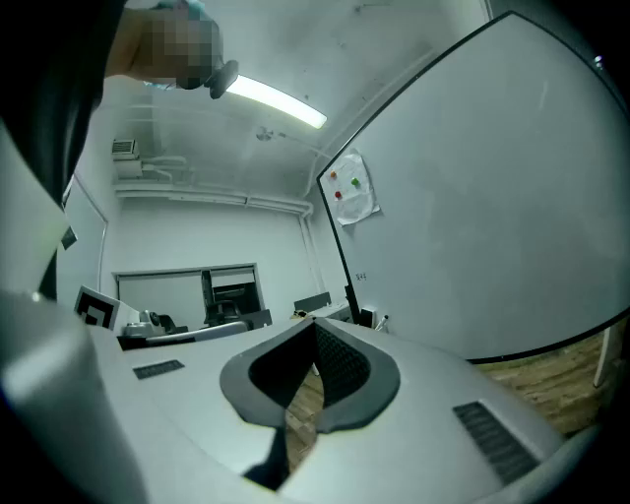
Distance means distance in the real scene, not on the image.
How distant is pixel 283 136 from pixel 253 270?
6.928 feet

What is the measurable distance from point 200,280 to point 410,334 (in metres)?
2.507

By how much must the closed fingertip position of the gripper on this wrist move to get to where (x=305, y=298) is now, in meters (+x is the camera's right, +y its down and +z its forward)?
(-0.160, 0.879, 2.525)

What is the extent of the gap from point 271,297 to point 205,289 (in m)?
1.050

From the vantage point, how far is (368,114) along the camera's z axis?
6.086 ft

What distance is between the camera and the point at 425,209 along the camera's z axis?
35.6 centimetres

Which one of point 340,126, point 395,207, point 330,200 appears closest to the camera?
point 395,207

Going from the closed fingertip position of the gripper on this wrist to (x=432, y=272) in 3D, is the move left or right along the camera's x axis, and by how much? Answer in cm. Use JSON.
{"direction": "right", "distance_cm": 33.9}

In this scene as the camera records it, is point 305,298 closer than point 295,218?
Yes

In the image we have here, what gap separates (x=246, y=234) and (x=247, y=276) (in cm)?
72.5

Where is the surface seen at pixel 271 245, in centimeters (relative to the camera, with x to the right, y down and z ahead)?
(-81.4, -4.4, 270.7)

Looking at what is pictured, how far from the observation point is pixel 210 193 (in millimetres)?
1959

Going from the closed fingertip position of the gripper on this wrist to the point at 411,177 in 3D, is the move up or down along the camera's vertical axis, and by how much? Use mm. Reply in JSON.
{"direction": "up", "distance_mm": 263}

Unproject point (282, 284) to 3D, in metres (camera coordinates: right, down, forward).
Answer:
(-0.584, 0.661, 2.569)

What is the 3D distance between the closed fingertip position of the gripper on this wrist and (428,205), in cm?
44.0

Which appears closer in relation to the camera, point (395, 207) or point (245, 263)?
point (395, 207)

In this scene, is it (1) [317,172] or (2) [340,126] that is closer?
(2) [340,126]

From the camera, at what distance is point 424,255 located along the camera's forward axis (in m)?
0.369

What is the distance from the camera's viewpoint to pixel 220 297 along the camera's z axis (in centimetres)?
202.5

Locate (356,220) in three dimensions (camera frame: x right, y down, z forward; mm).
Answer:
(163, -109, 559)

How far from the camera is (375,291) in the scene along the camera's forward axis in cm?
51.2

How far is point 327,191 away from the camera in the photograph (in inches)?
26.91

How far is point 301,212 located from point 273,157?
4.201ft

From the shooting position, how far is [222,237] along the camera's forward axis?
7.303 feet

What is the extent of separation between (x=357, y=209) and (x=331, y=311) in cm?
212.4

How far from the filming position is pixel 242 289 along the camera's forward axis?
2.277 metres

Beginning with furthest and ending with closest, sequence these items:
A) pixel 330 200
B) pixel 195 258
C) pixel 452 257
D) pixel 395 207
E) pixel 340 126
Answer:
pixel 340 126, pixel 195 258, pixel 330 200, pixel 395 207, pixel 452 257
